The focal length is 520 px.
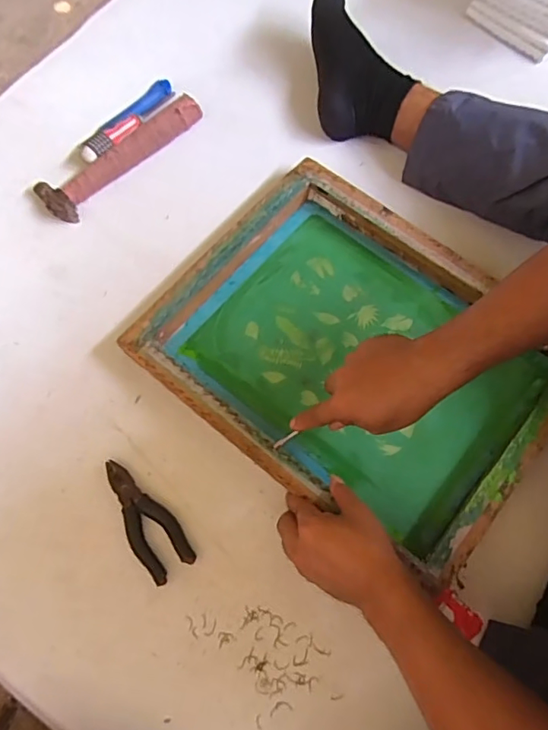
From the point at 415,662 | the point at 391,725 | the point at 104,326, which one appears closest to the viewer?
the point at 415,662

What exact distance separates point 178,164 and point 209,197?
0.211ft

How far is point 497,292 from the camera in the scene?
410 mm

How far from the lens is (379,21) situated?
32.84 inches

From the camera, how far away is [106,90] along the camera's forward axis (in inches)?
31.20

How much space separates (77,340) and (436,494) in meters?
0.470

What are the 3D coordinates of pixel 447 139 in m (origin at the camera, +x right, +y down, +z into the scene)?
(0.220, -0.285, 0.646)

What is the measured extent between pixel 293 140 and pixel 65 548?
0.614 m

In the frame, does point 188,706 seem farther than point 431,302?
No

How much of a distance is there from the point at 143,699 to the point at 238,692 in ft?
0.307

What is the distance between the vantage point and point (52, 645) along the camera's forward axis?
0.533 m

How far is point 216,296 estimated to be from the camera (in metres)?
0.667

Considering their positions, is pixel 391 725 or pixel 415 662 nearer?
pixel 415 662

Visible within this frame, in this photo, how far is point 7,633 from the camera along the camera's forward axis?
1.771ft

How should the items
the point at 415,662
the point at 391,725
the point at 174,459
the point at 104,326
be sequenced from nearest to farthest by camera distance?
the point at 415,662 < the point at 391,725 < the point at 174,459 < the point at 104,326

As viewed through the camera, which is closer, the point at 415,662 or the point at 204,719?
the point at 415,662

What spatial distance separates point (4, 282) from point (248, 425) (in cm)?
38.1

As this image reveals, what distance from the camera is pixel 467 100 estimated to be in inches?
25.00

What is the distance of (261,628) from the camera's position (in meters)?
0.526

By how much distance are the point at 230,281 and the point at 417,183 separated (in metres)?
0.282

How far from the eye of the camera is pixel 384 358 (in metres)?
0.469

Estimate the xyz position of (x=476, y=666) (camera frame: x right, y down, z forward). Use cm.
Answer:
(14.9, 22.3, 36.9)

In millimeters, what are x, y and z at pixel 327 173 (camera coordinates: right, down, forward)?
(71, -253, 685)
